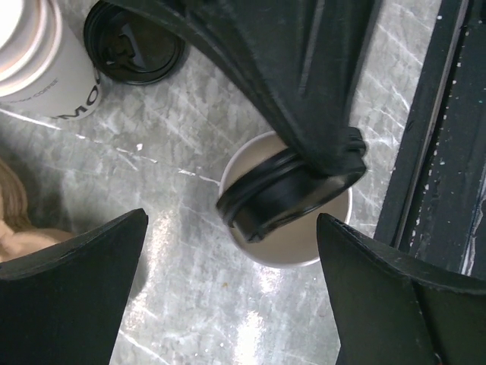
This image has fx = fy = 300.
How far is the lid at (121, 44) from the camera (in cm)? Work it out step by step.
Real size ≈ 8.8 cm
Edges: (84, 27), (173, 69)
Size in pixels = √((173 - 84)² + (69 - 27)²) = 98 px
Distance = focal length · real size / size in pixels = 300 · 8.8 / 98 = 26.9 cm
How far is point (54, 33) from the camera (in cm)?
17.8
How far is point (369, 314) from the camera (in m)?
0.089
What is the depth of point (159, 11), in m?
0.112
